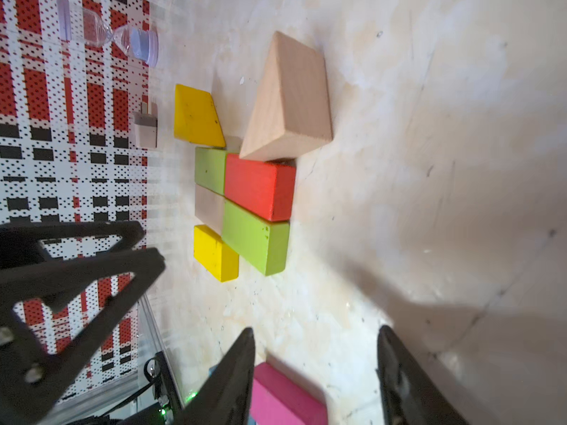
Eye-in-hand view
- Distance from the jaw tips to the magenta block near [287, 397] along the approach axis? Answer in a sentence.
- The approach-axis offset between the TCP and the magenta block near [287, 397] is 1.4 cm.
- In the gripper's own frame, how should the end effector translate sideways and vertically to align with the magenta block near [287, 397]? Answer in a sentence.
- The sideways and vertical offset from the gripper's axis to the magenta block near [287, 397] is 1.3 cm left and 6.2 cm down.
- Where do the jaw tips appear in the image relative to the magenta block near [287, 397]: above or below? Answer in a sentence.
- In the image, the jaw tips are above the magenta block near [287, 397].
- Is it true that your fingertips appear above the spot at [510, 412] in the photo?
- Yes.
